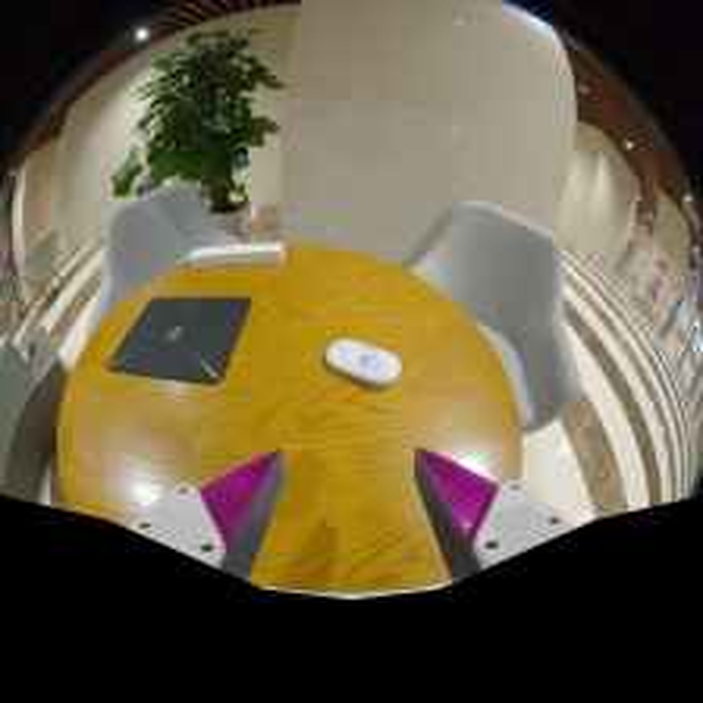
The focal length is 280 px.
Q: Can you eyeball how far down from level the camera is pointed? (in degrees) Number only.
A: 46
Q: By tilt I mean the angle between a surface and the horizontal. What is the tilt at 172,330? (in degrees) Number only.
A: 0
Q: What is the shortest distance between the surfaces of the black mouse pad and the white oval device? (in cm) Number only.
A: 14.6
